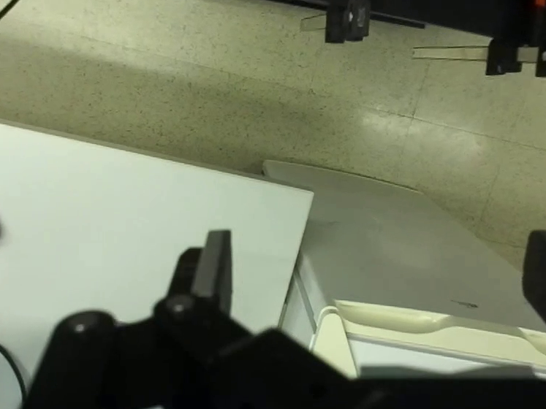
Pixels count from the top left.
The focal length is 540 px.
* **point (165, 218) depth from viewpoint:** 839 millimeters
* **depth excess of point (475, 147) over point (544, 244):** 1541 millimeters
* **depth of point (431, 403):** 89 millimeters
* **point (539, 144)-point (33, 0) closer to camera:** point (33, 0)
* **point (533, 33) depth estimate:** 552 millimeters
